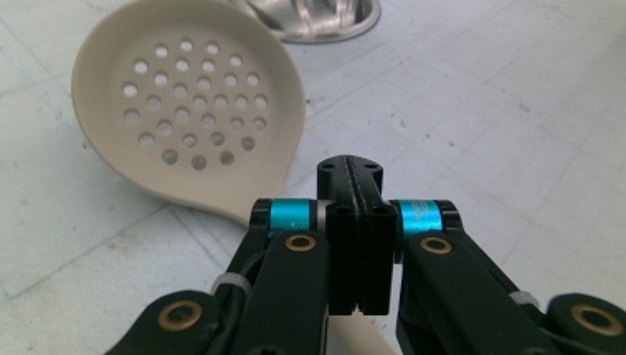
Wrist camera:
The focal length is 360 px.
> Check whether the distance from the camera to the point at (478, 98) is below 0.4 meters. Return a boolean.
true
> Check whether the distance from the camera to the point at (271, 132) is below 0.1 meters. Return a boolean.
false
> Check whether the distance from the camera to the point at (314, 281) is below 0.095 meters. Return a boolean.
true
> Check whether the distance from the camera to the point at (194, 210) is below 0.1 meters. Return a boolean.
false
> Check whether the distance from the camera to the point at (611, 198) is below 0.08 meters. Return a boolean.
false
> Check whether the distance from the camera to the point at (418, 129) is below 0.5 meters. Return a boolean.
true
